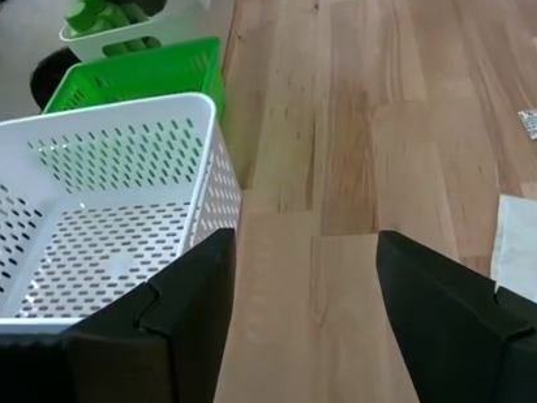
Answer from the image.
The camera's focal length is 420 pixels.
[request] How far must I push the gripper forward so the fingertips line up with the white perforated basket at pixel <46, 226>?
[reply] Close to 21.3cm.
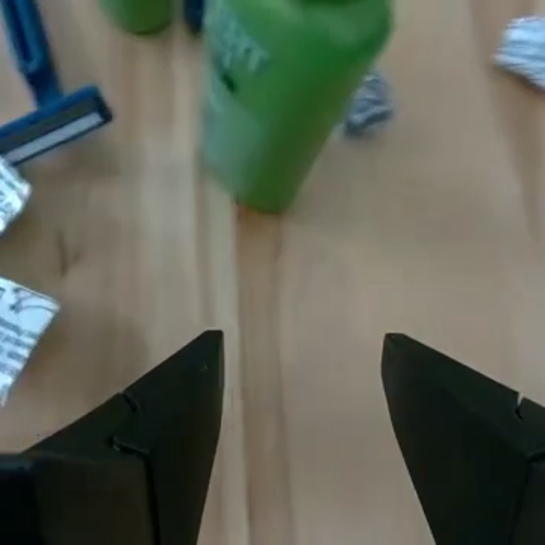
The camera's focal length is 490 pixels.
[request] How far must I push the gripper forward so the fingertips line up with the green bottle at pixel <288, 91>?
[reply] Close to 0.7cm.
